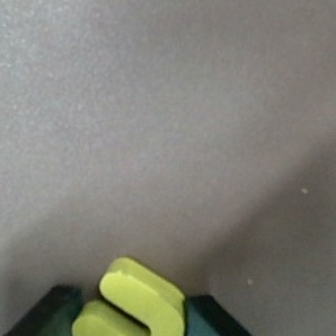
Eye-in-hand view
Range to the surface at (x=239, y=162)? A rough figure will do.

~14 centimeters

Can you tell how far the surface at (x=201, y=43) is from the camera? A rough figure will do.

~14 centimeters

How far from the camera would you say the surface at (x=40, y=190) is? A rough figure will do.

~15 centimeters

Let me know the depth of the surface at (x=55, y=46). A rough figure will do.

~14 centimeters

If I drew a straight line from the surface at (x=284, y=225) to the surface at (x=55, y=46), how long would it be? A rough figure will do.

~7 centimeters

